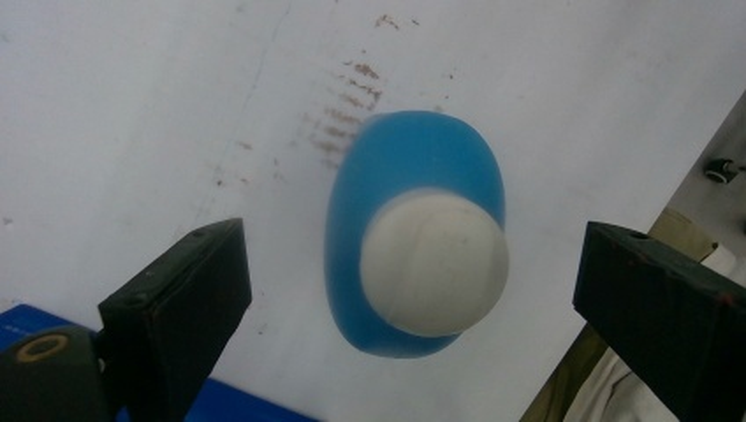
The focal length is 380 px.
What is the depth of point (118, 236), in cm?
26.6
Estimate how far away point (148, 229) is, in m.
0.27
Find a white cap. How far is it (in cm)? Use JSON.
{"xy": [433, 259], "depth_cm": 7.3}
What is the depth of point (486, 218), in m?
0.07
